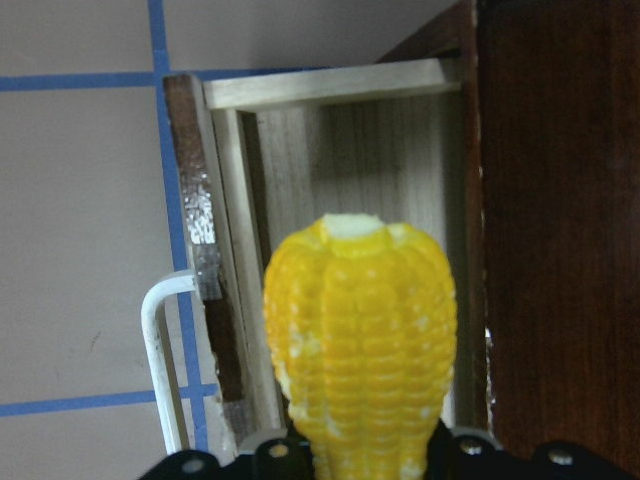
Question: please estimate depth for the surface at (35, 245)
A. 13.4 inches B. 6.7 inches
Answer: A.

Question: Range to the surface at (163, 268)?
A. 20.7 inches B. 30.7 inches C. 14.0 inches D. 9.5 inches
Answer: C.

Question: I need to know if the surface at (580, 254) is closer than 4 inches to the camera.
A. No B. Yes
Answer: A.

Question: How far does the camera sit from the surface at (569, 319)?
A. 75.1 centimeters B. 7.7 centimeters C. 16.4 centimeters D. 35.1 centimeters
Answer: C.

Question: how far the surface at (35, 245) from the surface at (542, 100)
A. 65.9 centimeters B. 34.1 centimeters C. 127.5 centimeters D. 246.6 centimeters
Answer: B.

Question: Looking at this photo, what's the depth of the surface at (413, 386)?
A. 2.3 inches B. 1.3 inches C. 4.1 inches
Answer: C.

